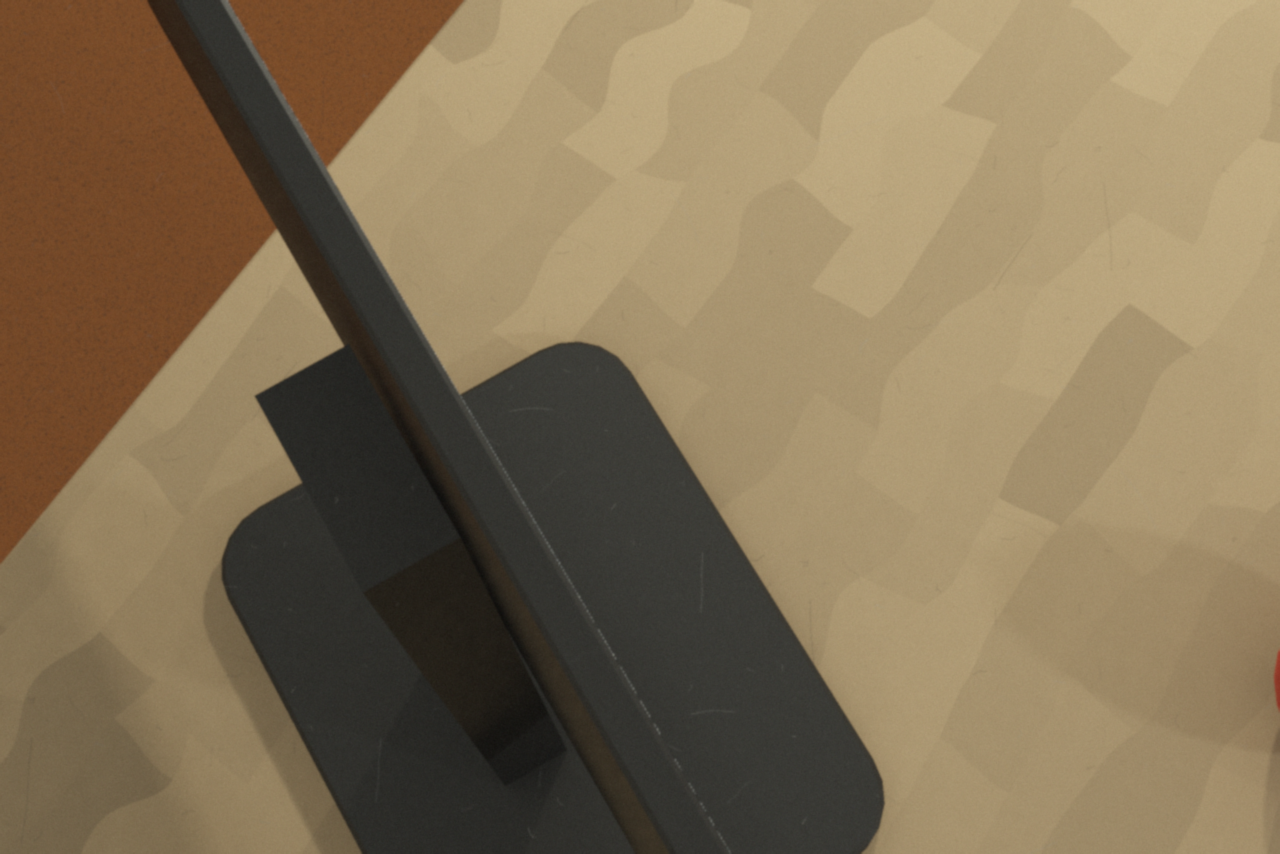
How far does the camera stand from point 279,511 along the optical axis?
74.9cm

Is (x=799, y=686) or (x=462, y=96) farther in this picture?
(x=462, y=96)

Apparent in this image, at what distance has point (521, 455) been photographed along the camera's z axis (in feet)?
2.464

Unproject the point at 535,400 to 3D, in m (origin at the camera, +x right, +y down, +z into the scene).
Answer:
(-0.039, -0.010, 0.758)

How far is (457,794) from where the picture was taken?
711 millimetres

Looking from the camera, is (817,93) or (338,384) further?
(817,93)

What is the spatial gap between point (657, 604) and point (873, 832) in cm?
11.0

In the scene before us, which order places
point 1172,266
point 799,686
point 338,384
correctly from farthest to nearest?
point 1172,266 > point 799,686 > point 338,384

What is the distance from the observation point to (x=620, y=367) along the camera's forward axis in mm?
760

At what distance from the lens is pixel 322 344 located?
0.781 metres

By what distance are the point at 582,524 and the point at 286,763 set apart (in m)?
0.136

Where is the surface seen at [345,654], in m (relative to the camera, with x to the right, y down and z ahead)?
(-0.106, 0.082, 0.730)

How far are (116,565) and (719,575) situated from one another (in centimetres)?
22.4

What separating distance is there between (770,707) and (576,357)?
15.0 cm

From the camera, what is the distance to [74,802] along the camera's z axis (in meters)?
0.728

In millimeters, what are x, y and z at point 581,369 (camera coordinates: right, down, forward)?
(-22, -21, 761)

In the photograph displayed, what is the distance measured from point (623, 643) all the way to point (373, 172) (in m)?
0.218

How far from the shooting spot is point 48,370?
171.4cm

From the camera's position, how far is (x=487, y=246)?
0.791 m

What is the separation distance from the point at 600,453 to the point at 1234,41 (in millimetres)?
301

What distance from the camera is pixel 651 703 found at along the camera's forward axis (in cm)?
71.8

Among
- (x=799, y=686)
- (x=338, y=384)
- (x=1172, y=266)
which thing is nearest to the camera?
(x=338, y=384)
